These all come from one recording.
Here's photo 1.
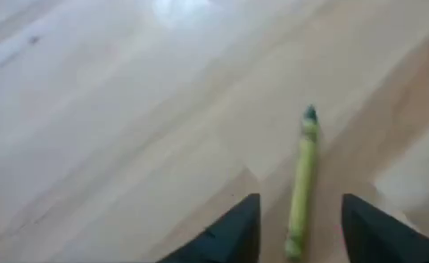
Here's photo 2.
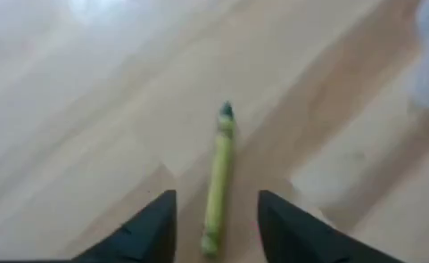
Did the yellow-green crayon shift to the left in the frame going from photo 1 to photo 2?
yes

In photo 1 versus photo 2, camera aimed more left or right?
left

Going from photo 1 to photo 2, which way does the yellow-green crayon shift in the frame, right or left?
left

